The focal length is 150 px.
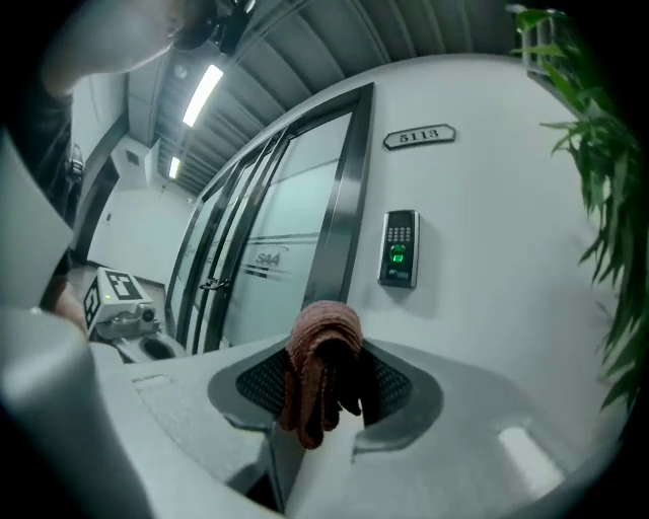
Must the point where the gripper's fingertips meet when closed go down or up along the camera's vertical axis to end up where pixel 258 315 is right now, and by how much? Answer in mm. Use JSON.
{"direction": "down", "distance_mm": 204}

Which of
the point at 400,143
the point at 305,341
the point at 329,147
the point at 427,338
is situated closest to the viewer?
the point at 305,341

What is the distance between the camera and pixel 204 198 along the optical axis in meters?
2.947

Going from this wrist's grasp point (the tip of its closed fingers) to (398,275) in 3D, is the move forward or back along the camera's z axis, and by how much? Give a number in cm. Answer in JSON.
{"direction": "forward", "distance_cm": 20.3}

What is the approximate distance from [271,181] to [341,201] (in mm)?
837

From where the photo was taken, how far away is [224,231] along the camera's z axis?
0.980 metres

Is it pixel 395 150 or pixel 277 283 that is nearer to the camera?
pixel 395 150

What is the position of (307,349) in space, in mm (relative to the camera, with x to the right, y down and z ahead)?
(-9, 45, 70)

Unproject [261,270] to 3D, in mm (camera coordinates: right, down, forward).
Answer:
(-324, 53, 738)

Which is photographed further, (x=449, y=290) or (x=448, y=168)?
(x=448, y=168)

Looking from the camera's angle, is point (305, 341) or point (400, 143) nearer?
point (305, 341)

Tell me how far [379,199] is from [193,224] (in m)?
4.049

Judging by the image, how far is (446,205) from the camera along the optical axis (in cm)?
32.0

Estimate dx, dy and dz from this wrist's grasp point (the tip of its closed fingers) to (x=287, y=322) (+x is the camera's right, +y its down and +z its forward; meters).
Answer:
(-0.135, 0.183, 0.433)

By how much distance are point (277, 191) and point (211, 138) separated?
2939 mm

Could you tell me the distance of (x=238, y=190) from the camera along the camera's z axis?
147.7 cm

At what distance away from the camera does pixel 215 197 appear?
2383 mm

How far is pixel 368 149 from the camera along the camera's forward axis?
0.502m

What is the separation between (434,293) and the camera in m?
0.283

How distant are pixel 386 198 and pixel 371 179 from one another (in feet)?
0.339

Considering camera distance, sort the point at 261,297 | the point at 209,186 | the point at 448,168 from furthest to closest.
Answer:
the point at 209,186 > the point at 261,297 > the point at 448,168

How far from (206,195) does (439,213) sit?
416.5cm

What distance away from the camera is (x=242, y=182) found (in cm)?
147.9

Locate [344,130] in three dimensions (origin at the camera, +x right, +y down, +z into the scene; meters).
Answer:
(0.116, -0.807, 0.787)

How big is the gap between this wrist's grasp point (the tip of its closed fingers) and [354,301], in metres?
0.284

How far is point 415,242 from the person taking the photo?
1.031ft

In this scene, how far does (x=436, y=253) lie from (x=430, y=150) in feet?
1.216
